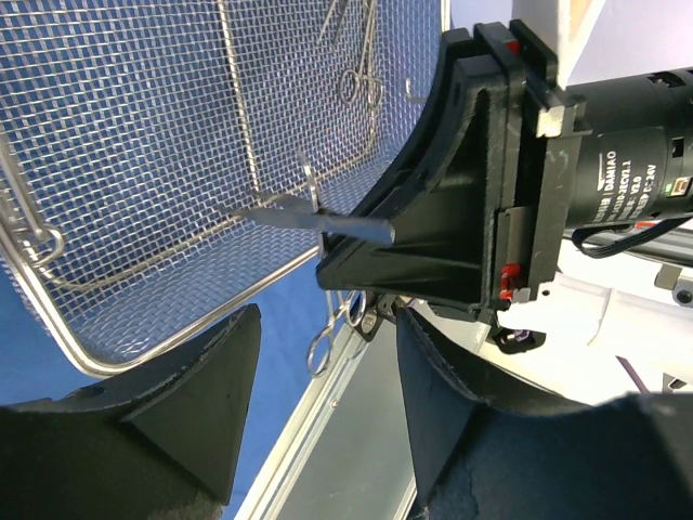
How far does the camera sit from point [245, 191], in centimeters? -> Somewhere near 31.3 cm.
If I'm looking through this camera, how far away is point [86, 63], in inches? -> 8.4 in from the camera.
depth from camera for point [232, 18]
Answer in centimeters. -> It's 26.9 cm away.
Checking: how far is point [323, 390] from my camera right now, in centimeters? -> Close to 48.0 cm.
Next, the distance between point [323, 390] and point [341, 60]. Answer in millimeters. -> Estimated: 338 mm.
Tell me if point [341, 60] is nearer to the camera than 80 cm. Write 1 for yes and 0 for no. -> 1
